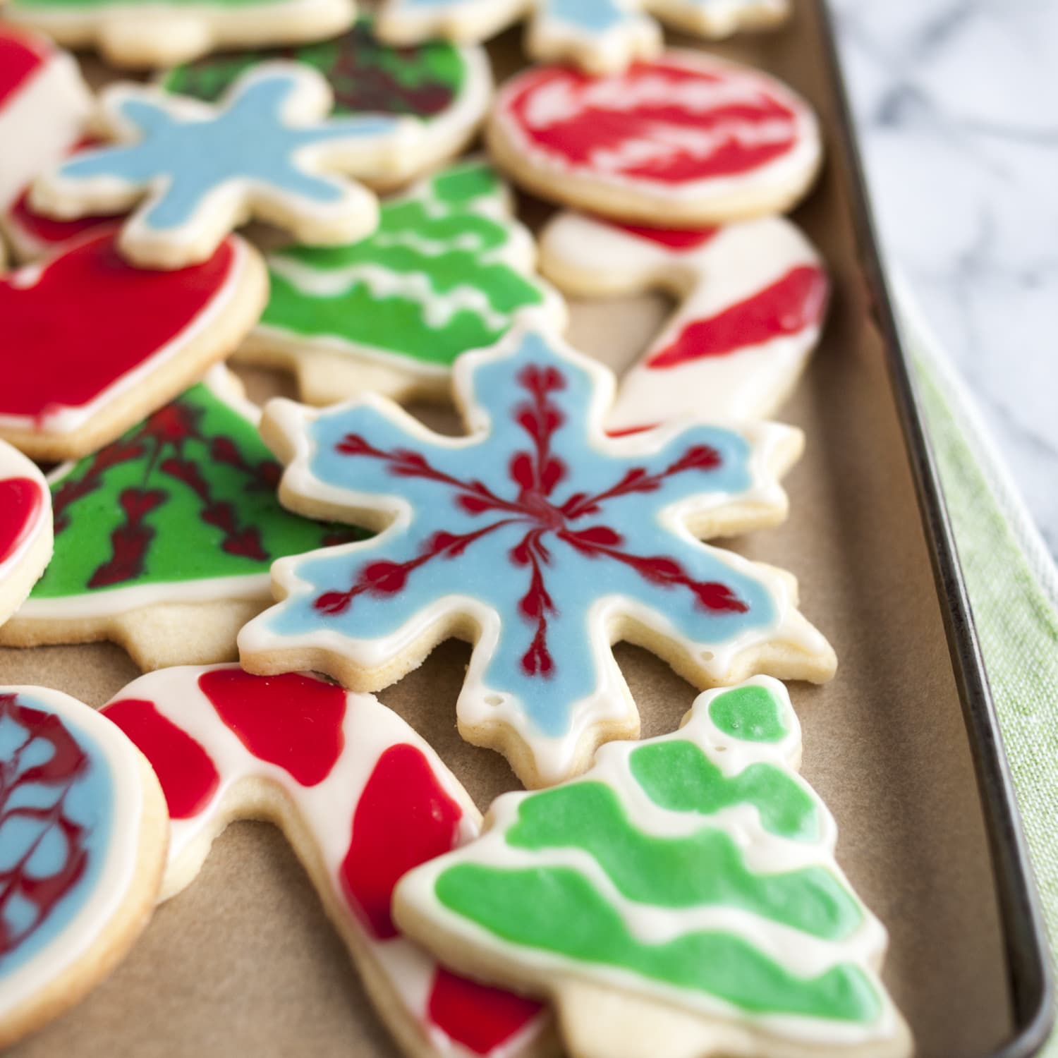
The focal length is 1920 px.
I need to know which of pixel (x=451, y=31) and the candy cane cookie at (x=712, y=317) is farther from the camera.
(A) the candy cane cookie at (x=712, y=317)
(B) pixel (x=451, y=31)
(B) pixel (x=451, y=31)
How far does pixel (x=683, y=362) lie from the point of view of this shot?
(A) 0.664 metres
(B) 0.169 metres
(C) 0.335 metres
(C) 0.335 metres
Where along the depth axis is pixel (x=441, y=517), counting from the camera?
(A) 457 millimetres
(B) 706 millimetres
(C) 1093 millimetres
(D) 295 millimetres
(D) 295 millimetres
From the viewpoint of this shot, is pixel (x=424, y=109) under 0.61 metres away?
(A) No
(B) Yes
(B) Yes
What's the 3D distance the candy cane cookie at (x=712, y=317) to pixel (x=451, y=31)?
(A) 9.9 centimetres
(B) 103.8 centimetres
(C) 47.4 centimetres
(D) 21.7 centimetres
(A) 9.9 centimetres
